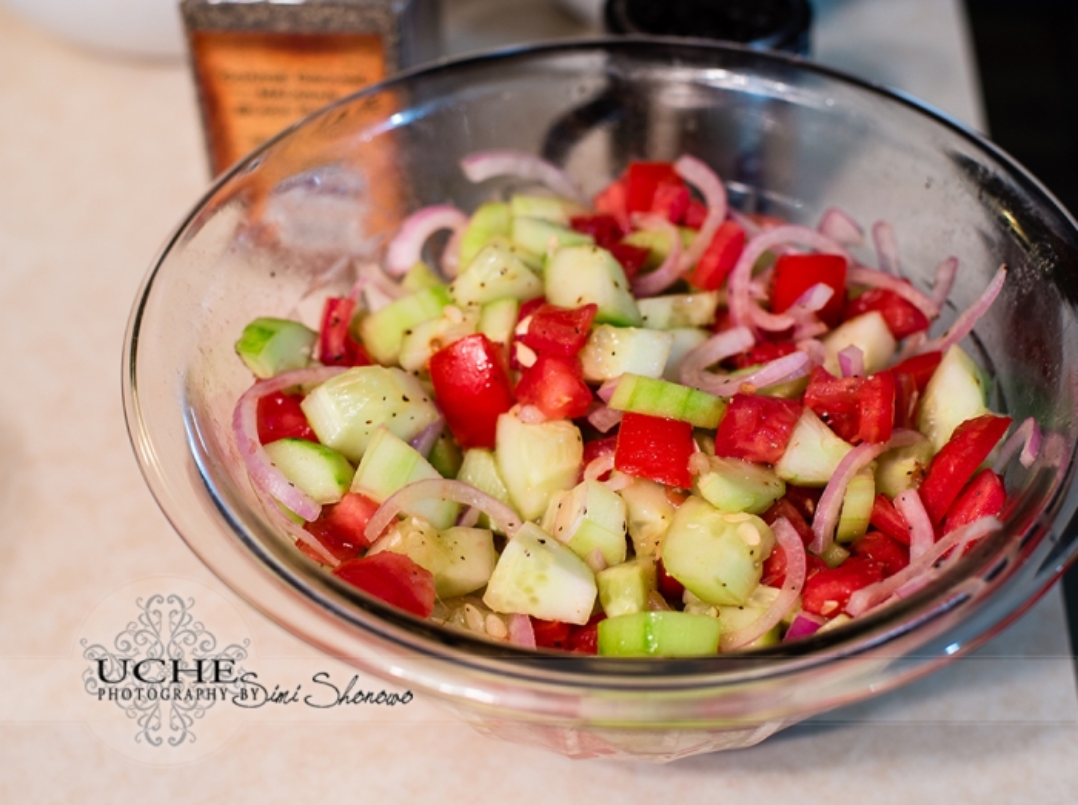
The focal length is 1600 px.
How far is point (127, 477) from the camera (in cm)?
47.3
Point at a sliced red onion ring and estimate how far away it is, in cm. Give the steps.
Pixel: (442, 493)
Opposite edges: (378, 508), (515, 511)
Size in the image = sqrt((515 - 378)^2 + (511 - 508)^2) = 137 px
True size ≈ 3.3 cm
Distance = focal length * true size / size in the image = 1600 * 3.3 / 137 = 38.5 cm
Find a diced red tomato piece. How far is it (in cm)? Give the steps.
Pixel: (472, 388)
Opposite edges: (465, 337), (478, 447)
Size in the image = sqrt((478 - 465)^2 + (447 - 337)^2) = 111 px
True size ≈ 2.8 cm
Distance = focal length * true size / size in the image = 1600 * 2.8 / 111 = 40.4 cm
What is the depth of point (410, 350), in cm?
42.3
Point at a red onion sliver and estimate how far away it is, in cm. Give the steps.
Pixel: (254, 447)
Opposite edges: (273, 377), (276, 499)
Size in the image = sqrt((276 - 273)^2 + (499 - 377)^2) = 122 px
True size ≈ 3.0 cm
Distance = focal length * true size / size in the image = 1600 * 3.0 / 122 = 39.3 cm
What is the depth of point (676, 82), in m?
0.490
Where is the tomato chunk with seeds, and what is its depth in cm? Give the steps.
Pixel: (391, 581)
Opposite edges: (342, 564), (433, 597)
Size in the image = sqrt((433 - 342)^2 + (597 - 564)^2) = 97 px
True size ≈ 2.2 cm
Distance = focal length * true size / size in the image = 1600 * 2.2 / 97 = 36.3 cm
